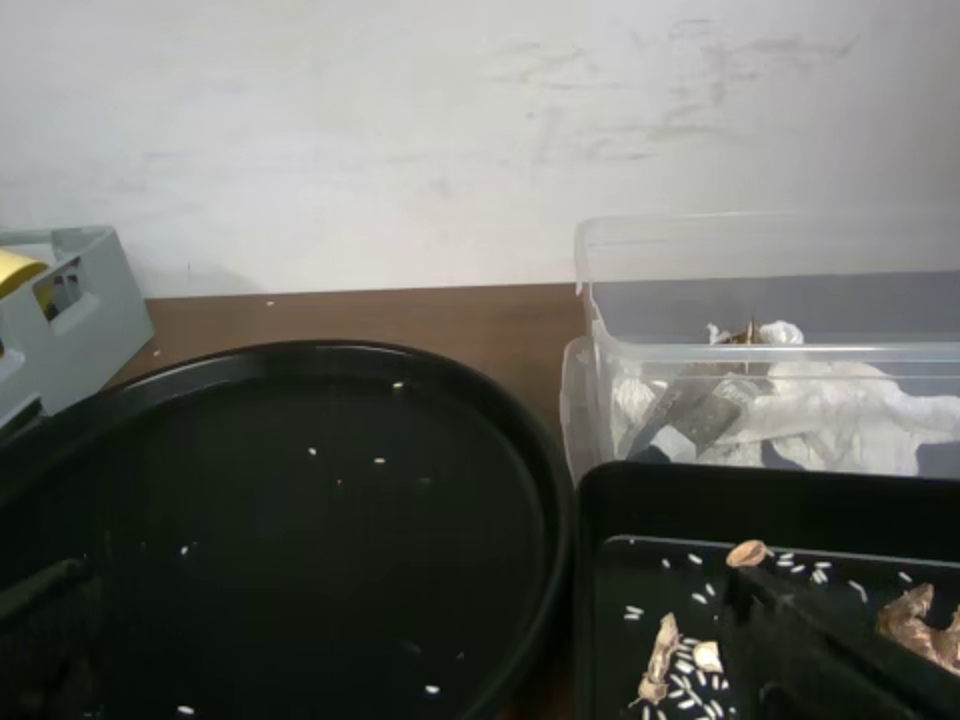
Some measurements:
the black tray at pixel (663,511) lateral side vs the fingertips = right
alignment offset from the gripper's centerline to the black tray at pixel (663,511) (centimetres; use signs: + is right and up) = (12.4, -12.7)
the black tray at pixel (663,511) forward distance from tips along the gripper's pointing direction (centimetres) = 18.5
